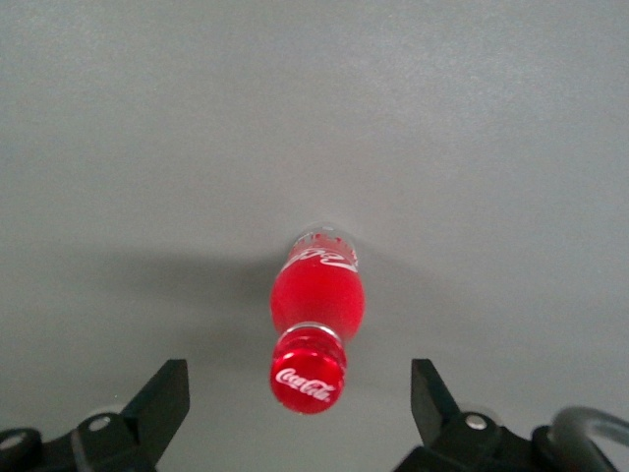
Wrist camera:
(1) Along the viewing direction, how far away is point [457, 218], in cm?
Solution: 30.2 centimeters
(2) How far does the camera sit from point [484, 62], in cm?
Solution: 28.0 centimeters
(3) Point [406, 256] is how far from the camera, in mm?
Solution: 308 millimeters
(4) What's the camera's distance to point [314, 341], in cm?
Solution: 13.0 centimeters
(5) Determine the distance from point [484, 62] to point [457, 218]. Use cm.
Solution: 11.8 centimeters
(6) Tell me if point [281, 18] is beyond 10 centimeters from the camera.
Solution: yes
